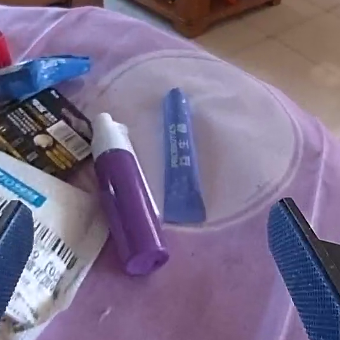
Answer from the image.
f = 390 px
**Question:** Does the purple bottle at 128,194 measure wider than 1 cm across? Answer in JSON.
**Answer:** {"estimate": true}

